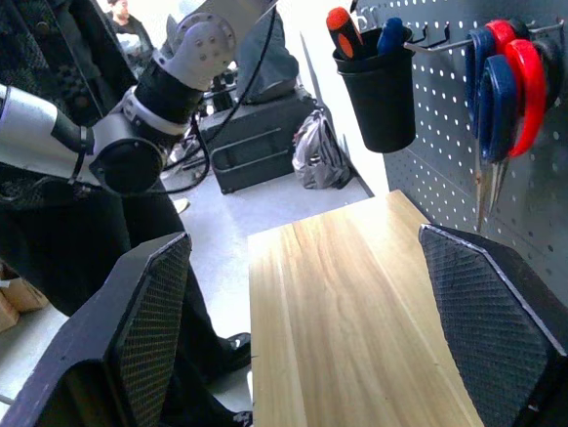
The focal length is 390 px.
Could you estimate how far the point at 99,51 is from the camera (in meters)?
0.654

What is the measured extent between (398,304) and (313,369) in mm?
129

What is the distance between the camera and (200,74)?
13.43 inches

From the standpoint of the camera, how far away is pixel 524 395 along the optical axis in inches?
2.52

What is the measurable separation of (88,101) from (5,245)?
0.278 m

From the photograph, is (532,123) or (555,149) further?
(555,149)

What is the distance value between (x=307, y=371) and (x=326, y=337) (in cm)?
4.9

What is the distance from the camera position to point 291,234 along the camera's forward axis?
0.689 meters

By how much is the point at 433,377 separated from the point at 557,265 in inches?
5.87

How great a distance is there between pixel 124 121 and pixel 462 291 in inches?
13.49

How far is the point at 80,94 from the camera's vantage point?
21.87 inches

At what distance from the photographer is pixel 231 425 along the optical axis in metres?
1.009

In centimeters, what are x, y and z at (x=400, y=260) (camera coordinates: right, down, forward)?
(16.0, 6.5, 53.3)

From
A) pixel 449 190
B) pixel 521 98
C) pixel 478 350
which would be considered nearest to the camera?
pixel 478 350

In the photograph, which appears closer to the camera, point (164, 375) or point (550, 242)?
point (164, 375)

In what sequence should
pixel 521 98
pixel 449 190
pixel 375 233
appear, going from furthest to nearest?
pixel 375 233 → pixel 449 190 → pixel 521 98

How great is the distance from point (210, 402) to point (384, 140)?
2.794 ft

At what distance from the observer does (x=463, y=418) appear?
0.328 m

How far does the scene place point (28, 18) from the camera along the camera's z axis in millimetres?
485

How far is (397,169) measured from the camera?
0.676 meters

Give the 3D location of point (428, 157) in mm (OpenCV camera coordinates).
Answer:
(192, -74, 515)

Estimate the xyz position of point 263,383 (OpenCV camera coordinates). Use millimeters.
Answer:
(-24, 190, 427)
